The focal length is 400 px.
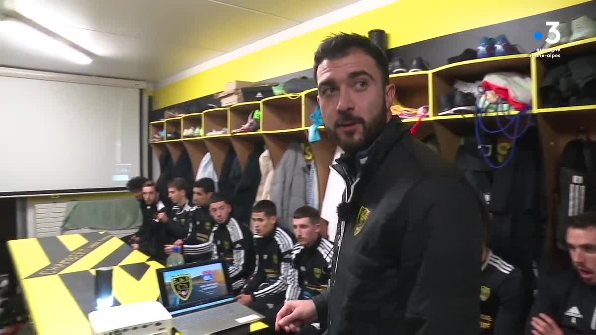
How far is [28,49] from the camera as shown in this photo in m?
4.00

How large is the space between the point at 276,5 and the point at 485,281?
2250 mm

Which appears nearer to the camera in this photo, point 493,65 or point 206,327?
point 206,327

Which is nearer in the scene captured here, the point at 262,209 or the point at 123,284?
the point at 123,284

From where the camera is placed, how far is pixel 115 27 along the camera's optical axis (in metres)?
3.39

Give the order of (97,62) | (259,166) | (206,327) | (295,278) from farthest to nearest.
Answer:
(97,62) > (259,166) > (295,278) > (206,327)

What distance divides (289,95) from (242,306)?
166 centimetres

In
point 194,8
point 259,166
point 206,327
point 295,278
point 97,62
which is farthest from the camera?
point 97,62

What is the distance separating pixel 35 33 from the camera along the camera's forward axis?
340cm

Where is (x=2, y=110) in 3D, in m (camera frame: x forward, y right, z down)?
(4.68, -3.45, -0.67)

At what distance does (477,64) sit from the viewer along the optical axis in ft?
6.30

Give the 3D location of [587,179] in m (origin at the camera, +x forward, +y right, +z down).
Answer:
(1.66, 1.20, 0.05)

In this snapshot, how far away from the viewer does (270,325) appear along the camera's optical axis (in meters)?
1.66

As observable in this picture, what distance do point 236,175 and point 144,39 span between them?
1528 millimetres

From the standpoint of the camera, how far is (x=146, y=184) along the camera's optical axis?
4.15m

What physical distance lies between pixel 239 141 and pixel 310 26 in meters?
1.19

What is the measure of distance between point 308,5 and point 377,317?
8.53ft

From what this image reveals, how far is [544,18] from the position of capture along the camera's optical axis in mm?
1951

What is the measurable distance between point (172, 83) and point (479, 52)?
4.31 m

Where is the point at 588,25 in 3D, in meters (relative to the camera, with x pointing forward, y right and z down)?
(1.61, 1.17, -0.57)

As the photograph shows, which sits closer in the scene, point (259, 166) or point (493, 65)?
point (493, 65)

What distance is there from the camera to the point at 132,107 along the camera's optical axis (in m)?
5.52

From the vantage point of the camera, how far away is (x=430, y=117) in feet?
6.86
